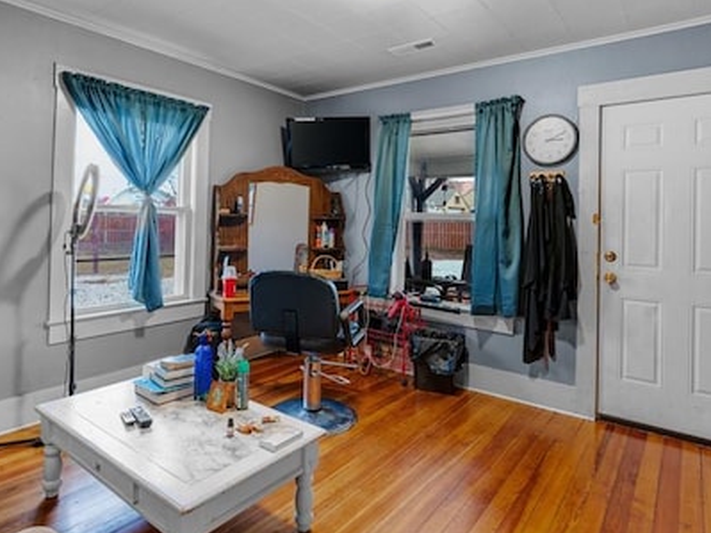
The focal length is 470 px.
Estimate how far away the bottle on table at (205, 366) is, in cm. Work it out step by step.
Opposite edges: (205, 331), (202, 401)
True size ~ 31.0 cm
Size in the image = sqrt((205 - 202)**2 + (401 - 331)**2) = 70 px
Depth = focal length * true size / size in the image = 470 * 31.0 / 70 = 208.1 cm
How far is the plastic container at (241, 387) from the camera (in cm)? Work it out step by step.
Opposite edges: (243, 358), (240, 410)
True size ~ 22.3 cm
Size in the image = sqrt((243 - 240)**2 + (410 - 358)**2) = 52 px
Depth = focal length * true size / size in the image = 470 * 22.3 / 52 = 201.6 cm
